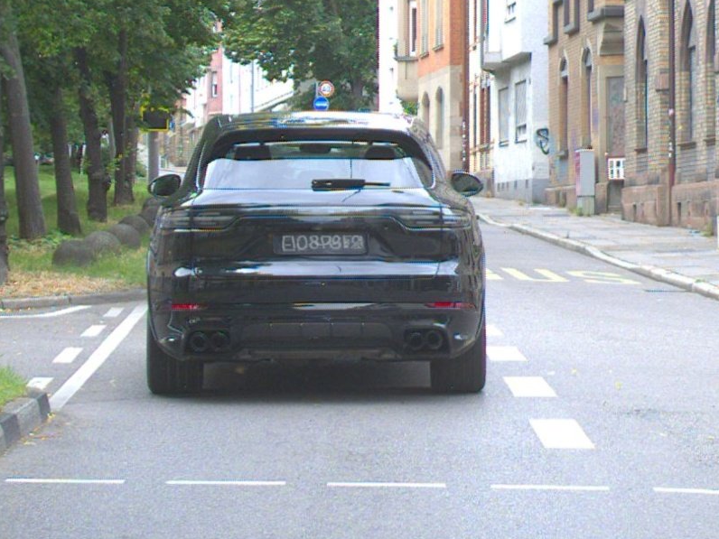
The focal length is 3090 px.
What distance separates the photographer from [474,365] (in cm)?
1727

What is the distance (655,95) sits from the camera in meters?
60.8

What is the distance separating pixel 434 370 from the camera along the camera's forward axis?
1756 cm

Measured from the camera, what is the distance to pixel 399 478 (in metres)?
13.8

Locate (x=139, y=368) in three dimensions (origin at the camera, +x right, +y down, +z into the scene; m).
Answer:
(-1.45, 0.65, 20.49)

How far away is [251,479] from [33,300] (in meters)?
14.8

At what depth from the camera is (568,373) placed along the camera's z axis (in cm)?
2011

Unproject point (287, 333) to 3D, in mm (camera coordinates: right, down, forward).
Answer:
(-390, 347, 16872)

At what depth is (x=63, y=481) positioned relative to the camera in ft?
44.0

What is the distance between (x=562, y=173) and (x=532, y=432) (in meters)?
62.3

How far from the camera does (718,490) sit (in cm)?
1359

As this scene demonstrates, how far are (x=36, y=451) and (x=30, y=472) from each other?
96 centimetres

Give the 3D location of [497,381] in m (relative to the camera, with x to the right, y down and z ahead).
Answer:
(0.78, 0.63, 17.62)

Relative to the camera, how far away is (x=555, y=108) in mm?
78398

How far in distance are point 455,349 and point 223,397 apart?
4.87 ft

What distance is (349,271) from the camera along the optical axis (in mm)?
16872
